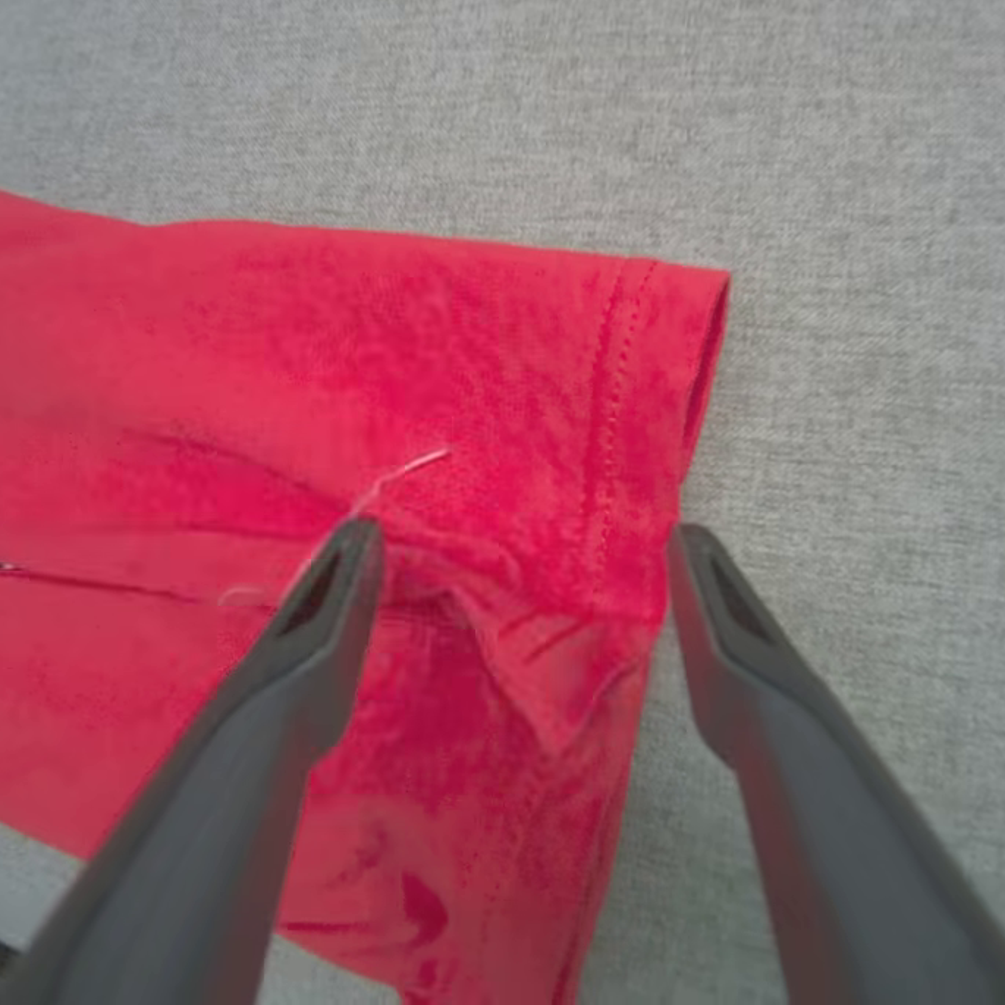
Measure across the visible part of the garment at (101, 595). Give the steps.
Physical span ≈ 14.0 cm
Endpoints: (72, 852), (143, 225)
Apparent span = √((143 - 72)² + (852 - 225)²) = 631 px
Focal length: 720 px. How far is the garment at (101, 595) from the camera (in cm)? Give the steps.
Depth = focal length × physical span / apparent span = 720 × 14.0 / 631 = 16.0 cm
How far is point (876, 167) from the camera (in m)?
0.135
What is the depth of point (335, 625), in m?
0.086
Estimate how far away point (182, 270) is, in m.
0.154
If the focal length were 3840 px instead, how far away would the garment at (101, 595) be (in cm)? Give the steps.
Depth = focal length × physical span / apparent span = 3840 × 14.0 / 631 = 85.2 cm
